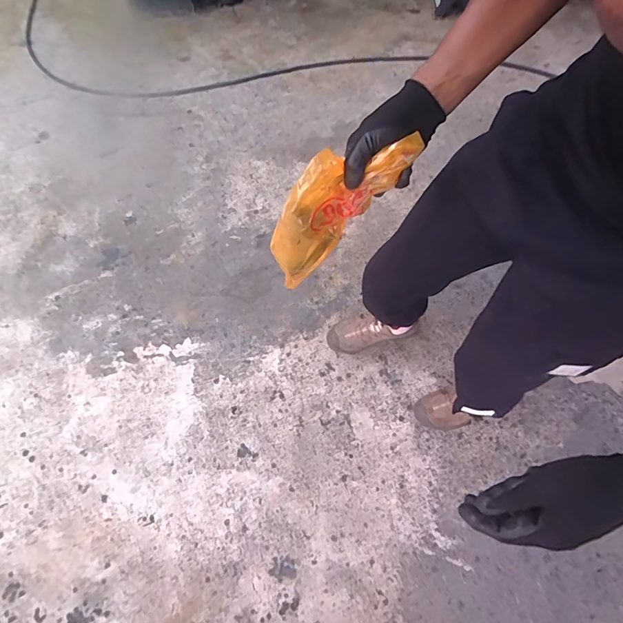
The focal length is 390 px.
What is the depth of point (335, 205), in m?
0.504
